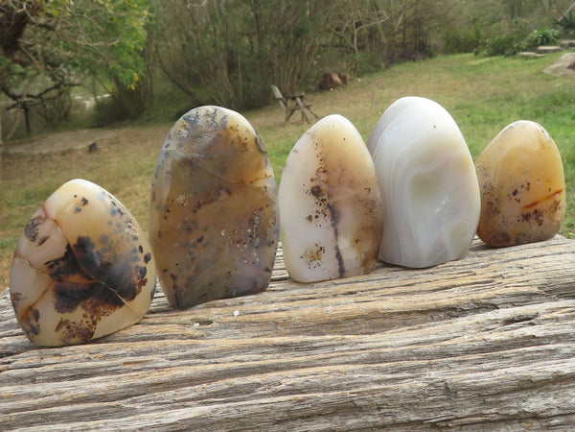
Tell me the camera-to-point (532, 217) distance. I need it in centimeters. 49.0
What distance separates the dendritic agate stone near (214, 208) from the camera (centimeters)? 46.1
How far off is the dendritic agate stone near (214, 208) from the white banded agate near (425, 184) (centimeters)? 11.7
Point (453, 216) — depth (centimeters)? 47.7
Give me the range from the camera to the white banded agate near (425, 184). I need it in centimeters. 47.3
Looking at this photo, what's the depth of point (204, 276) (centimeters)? 46.6
